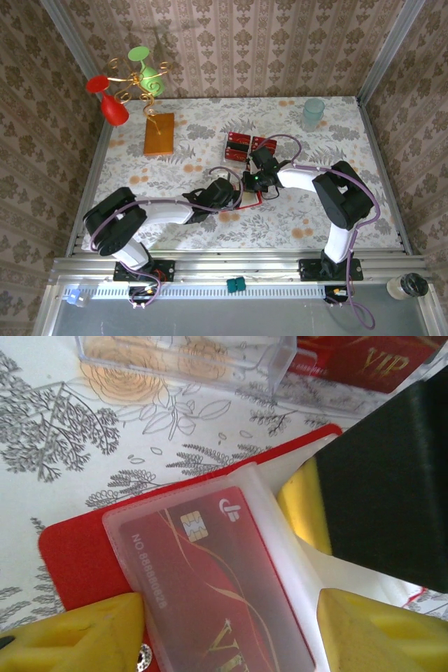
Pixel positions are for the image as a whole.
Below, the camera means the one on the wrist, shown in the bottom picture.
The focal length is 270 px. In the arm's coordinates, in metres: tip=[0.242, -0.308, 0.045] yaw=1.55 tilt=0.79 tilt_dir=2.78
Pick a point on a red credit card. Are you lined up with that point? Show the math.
Red credit card: pixel (210, 581)
Where the gripper would land if lowered vertically: (222, 602)
Error right in the image ≈ -0.005 m
Error up in the image ≈ 0.007 m
Image right, in the arm's axes = (cos(yaw), sin(yaw)) = (cos(1.55), sin(1.55)) = (0.021, 1.000)
Image up, in the arm's axes = (-sin(yaw), cos(yaw)) = (-1.000, 0.021)
Move = error right × image right + error up × image up = -0.005 × (0.021, 1.000) + 0.007 × (-1.000, 0.021) = (-0.007, -0.005) m
Target = tip + move = (0.242, -0.308) + (-0.007, -0.005) = (0.235, -0.313) m
Distance to move = √((-0.007)² + (-0.005)²) = 0.009 m
Lined up (within 0.02 m)? 0.009 < 0.02, so yes
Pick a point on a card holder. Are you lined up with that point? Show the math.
Card holder: pixel (77, 560)
Where the gripper would land if lowered vertically: (222, 602)
Error right in the image ≈ -0.053 m
Error up in the image ≈ 0.015 m
Image right, in the arm's axes = (cos(yaw), sin(yaw)) = (cos(1.55), sin(1.55)) = (0.021, 1.000)
Image up, in the arm's axes = (-sin(yaw), cos(yaw)) = (-1.000, 0.021)
Move = error right × image right + error up × image up = -0.053 × (0.021, 1.000) + 0.015 × (-1.000, 0.021) = (-0.016, -0.053) m
Target = tip + move = (0.242, -0.308) + (-0.016, -0.053) = (0.226, -0.361) m
Distance to move = √((-0.016)² + (-0.053)²) = 0.055 m
Lined up (within 0.02 m)? 0.055 ≥ 0.02, so no
